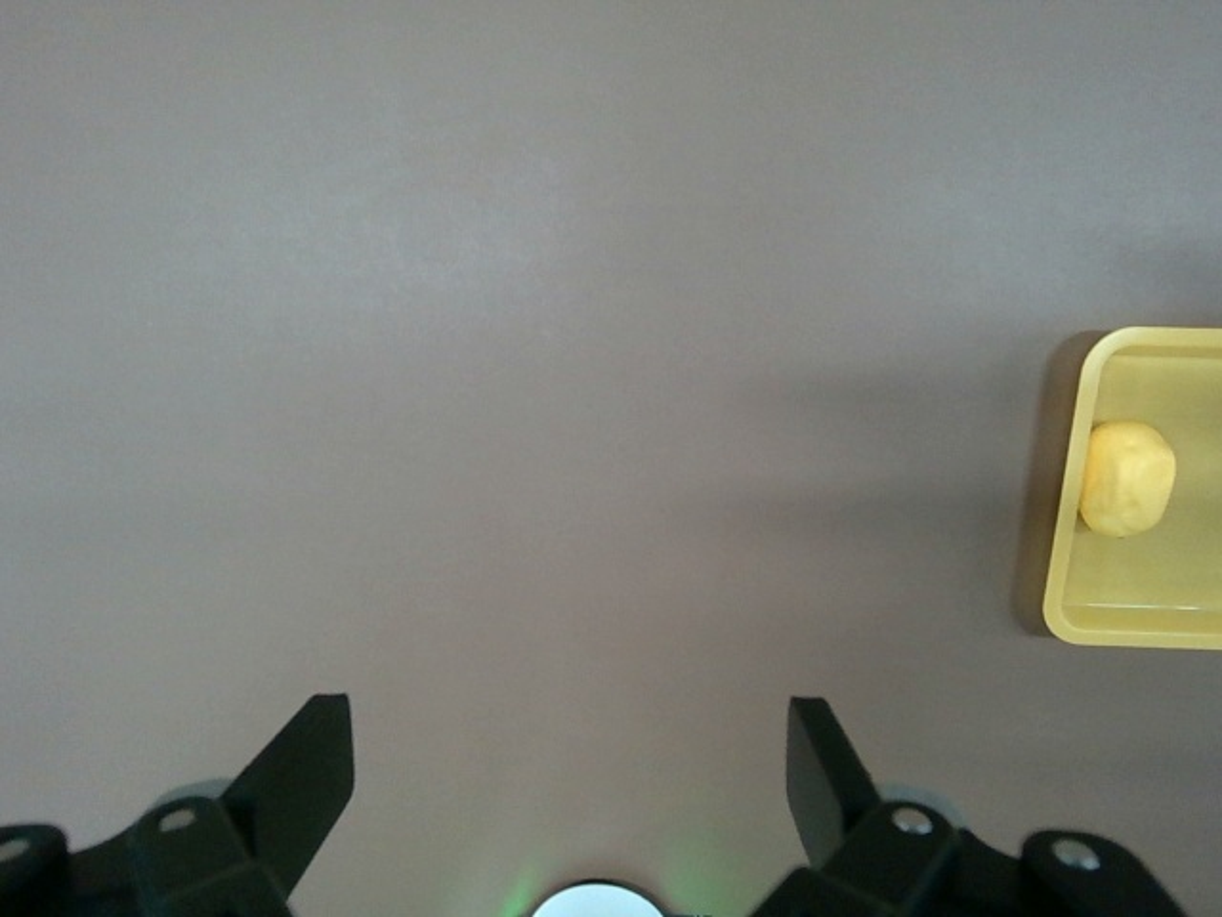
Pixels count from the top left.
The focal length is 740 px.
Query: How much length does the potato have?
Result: 9.1 centimetres
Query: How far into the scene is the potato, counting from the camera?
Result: 56.2 centimetres
